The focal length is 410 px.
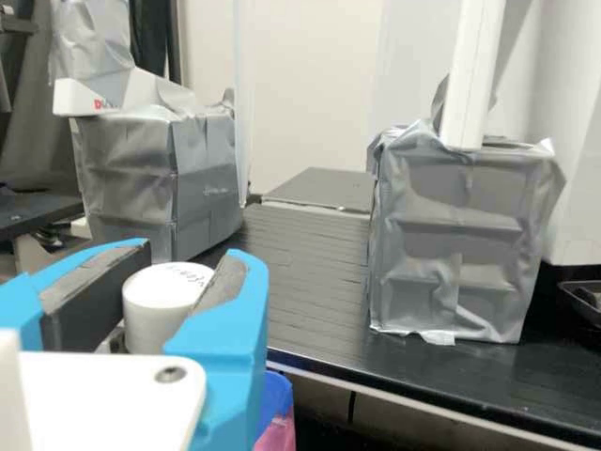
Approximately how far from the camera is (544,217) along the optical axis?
0.710ft

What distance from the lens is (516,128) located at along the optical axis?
274 mm

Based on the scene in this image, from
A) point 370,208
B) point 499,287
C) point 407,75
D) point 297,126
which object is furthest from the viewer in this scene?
point 297,126

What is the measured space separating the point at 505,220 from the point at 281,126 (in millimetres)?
979

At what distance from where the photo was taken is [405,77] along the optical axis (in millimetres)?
470

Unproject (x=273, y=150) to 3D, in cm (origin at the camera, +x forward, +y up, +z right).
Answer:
(117.6, 21.5, -8.8)

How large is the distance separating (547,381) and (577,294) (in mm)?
60

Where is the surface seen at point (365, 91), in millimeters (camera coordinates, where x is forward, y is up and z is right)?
(1040, 339, 156)

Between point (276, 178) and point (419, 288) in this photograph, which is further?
point (276, 178)

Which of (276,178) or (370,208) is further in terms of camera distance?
(276,178)

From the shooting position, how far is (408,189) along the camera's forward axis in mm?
221

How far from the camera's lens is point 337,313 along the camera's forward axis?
0.268 meters

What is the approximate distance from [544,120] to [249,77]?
18.4 centimetres

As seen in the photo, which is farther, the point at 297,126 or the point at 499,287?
the point at 297,126

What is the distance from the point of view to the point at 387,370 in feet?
0.704

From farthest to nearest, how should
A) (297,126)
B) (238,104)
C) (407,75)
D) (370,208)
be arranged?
(297,126) > (370,208) > (407,75) > (238,104)

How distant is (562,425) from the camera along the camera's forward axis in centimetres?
18.4

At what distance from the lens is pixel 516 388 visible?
0.673 feet

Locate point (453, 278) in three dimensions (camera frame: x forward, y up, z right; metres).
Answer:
(0.234, -0.030, 0.085)

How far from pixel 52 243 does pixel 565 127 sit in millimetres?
419

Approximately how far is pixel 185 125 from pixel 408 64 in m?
0.281

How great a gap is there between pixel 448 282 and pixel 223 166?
206mm

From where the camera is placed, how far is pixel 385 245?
0.766 ft
